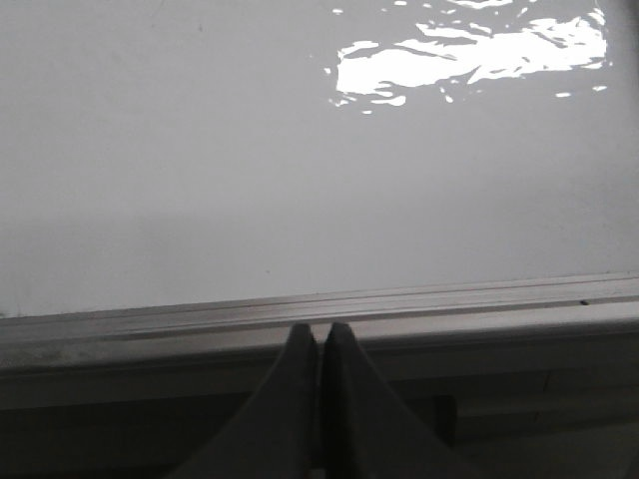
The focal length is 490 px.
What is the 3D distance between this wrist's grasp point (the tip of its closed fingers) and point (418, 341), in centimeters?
7.3

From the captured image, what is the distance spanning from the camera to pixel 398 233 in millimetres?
191

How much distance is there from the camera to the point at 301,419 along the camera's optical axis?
75 millimetres

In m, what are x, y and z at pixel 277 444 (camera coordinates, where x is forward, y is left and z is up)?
(0.068, 0.006, -0.031)

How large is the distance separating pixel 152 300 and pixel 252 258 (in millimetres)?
42

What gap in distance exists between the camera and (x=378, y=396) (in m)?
0.082

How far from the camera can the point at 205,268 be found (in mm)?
192

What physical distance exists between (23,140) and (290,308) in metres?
0.129

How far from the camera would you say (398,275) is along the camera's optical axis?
188mm

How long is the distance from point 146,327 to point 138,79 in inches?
3.98

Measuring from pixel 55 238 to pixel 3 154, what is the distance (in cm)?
4.2

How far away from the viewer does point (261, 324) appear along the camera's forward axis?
7.23 inches

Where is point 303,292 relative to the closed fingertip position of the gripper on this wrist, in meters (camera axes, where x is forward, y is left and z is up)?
(0.073, 0.006, 0.005)

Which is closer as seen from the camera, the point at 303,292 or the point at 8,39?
the point at 303,292

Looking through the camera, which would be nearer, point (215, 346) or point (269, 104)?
point (215, 346)

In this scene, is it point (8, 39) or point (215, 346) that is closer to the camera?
point (215, 346)

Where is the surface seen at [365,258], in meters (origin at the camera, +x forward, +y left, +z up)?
(0.190, -0.018, -0.015)

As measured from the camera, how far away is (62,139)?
0.665ft

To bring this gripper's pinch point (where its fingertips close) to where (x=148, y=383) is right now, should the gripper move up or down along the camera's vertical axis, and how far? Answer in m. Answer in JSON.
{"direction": "down", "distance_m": 0.029}

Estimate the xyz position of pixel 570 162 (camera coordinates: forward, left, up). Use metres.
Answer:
(0.192, -0.097, 0.022)

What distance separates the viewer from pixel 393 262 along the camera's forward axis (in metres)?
0.189

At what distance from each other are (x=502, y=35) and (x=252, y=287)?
0.469 feet

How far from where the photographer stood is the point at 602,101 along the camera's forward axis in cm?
19.6

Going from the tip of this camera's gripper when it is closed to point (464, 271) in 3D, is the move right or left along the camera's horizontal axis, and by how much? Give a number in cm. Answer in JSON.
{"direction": "right", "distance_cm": 5.5}

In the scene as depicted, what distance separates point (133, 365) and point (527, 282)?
14.9 cm
